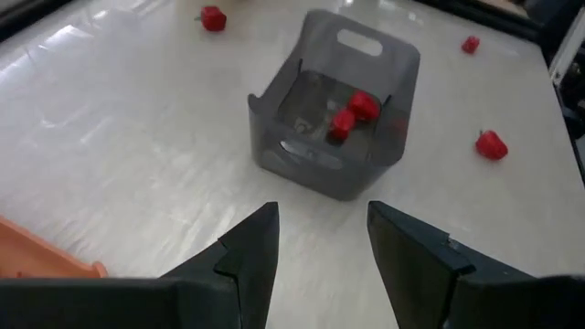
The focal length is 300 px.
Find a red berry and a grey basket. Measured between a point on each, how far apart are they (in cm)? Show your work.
Red berry: pixel (492, 149), depth ≈ 36.4 cm
Grey basket: pixel (327, 69), depth ≈ 39.4 cm
Offset in the image plane ≈ 22.8 cm
Depth offset = 39.4 − 36.4 = 3.0 cm
Total distance = √(offset in the image plane² + depth offset²) = √(22.8² + 3.0²) = 23.0 cm
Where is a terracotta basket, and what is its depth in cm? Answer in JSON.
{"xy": [31, 260], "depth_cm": 21.5}
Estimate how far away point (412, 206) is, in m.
0.32
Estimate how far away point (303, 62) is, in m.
0.39
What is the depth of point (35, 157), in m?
0.27
